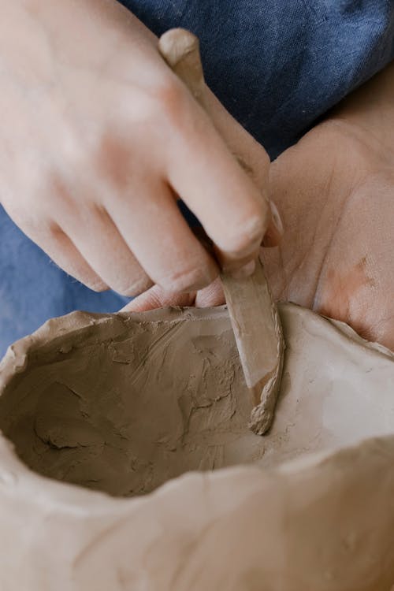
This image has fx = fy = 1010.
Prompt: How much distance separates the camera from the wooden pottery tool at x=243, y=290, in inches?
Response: 14.0 inches

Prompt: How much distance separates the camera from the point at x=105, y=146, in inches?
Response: 12.2 inches

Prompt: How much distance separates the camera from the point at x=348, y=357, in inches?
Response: 14.0 inches

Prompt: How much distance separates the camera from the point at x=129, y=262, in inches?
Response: 13.2 inches

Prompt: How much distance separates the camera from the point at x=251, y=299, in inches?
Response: 14.1 inches

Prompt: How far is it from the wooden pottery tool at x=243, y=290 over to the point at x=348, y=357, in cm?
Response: 4.4 centimeters

